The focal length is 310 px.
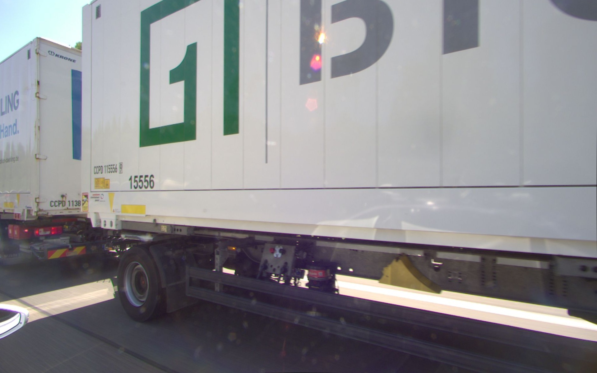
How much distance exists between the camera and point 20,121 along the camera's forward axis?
5.43 m

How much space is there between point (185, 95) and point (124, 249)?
3753 millimetres

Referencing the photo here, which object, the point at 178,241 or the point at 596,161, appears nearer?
the point at 596,161

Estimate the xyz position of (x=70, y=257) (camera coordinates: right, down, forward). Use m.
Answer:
(-3.61, 1.00, 4.82)

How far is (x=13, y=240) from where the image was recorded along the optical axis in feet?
18.9

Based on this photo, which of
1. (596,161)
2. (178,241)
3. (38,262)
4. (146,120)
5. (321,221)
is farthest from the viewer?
(38,262)

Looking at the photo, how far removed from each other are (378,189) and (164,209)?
2325 mm

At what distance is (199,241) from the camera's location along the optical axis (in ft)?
10.6

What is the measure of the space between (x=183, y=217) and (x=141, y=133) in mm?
1185

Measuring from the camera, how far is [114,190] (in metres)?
3.80

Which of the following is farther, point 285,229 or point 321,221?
point 285,229

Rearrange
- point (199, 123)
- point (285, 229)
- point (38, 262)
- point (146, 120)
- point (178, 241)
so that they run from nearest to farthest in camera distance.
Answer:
point (285, 229)
point (199, 123)
point (178, 241)
point (146, 120)
point (38, 262)

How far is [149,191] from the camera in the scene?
3432 mm

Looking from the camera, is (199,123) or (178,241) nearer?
(199,123)

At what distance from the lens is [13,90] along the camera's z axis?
5717 millimetres

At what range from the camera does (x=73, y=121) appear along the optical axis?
4930 millimetres

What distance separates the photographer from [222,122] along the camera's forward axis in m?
2.83

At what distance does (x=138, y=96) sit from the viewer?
3565mm

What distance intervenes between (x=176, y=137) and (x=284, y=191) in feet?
4.87

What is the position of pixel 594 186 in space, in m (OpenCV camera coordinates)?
(1.48, -0.03, 1.53)

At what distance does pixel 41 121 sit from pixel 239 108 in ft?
14.2

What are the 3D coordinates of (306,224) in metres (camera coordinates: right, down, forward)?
(0.06, 0.24, 2.37)

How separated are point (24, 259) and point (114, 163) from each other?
11.9 ft
